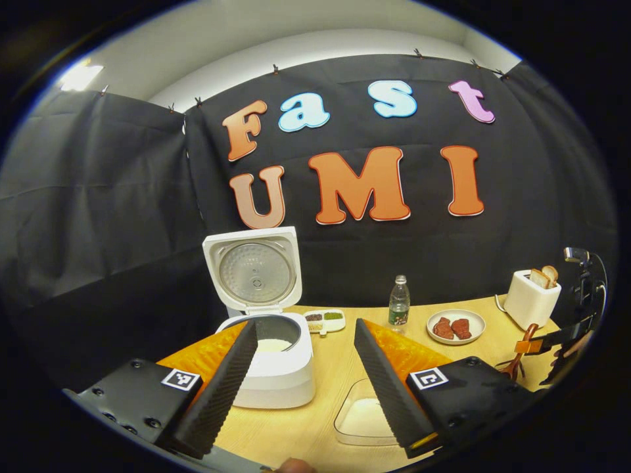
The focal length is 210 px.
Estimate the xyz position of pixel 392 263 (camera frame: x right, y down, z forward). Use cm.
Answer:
(30.0, 11.6, 77.7)

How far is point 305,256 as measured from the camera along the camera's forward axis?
0.93 meters

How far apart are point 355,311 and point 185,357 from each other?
81.9cm

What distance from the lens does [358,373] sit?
0.43 m

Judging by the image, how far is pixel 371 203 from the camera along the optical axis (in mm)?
769

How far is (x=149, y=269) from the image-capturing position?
69.4 centimetres

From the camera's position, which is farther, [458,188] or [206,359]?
[458,188]

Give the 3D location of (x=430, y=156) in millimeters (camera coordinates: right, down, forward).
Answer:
(418, -329, 627)

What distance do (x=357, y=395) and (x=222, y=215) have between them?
113.3 cm

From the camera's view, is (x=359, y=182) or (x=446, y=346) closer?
(x=446, y=346)

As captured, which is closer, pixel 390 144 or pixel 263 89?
pixel 390 144

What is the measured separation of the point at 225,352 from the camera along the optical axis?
3.65 inches

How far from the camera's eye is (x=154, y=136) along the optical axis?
809 millimetres

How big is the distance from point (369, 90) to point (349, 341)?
1085mm

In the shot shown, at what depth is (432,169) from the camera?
0.64 meters

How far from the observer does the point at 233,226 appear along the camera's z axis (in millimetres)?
1114

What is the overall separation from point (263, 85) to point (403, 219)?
3.413 feet
